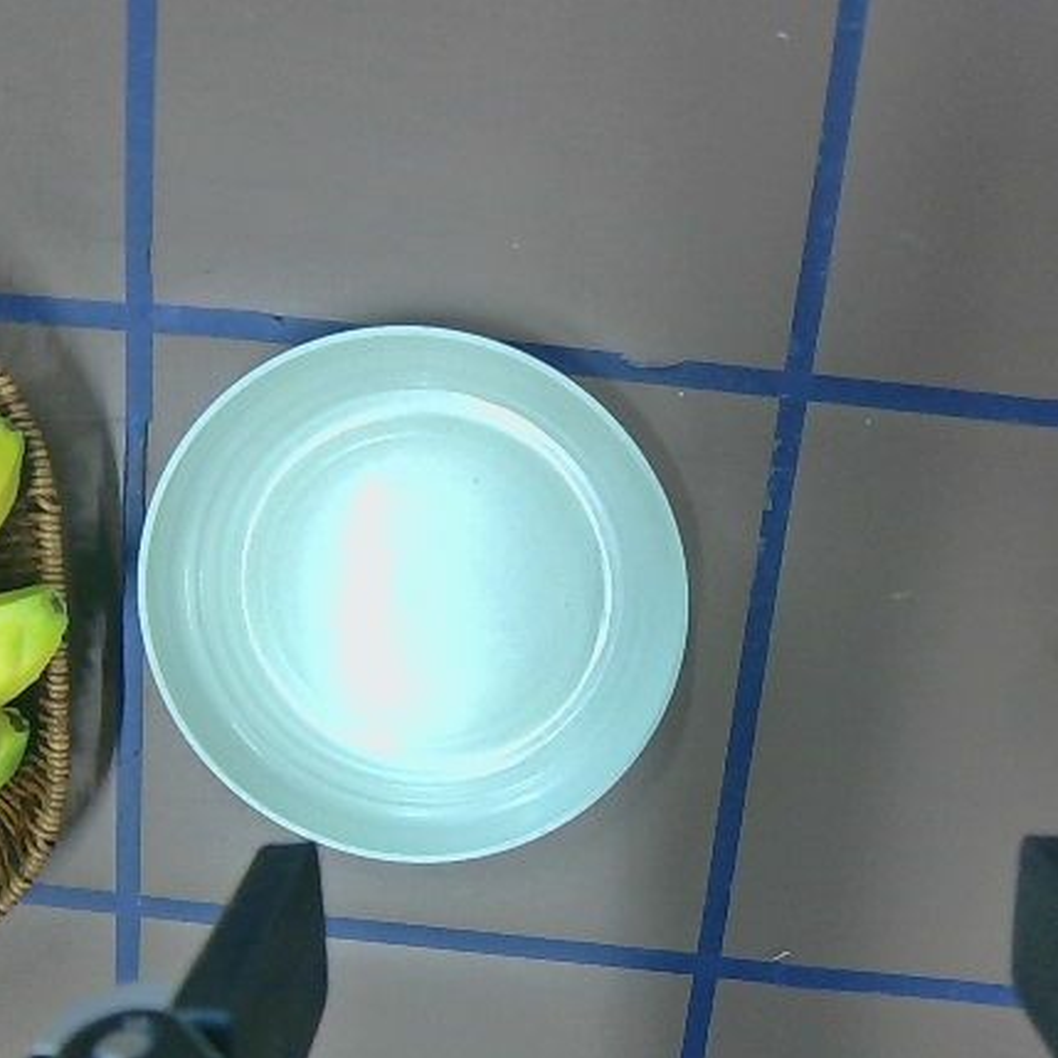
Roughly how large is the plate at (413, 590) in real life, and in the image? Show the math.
Physical size ≈ 19.6 cm
Opposite edges: (139, 593), (686, 593)
Apparent size = 686 - 139 = 547 px
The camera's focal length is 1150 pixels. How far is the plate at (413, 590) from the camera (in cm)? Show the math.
Depth = focal length × physical size / apparent size = 1150 × 19.6 / 547 = 41.2 cm
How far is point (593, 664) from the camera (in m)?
0.433
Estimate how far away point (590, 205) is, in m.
0.403
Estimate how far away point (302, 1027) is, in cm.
13.3
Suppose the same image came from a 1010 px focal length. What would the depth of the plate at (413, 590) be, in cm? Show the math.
Depth = focal length × physical size / apparent size = 1010 × 19.6 / 547 = 36.2 cm
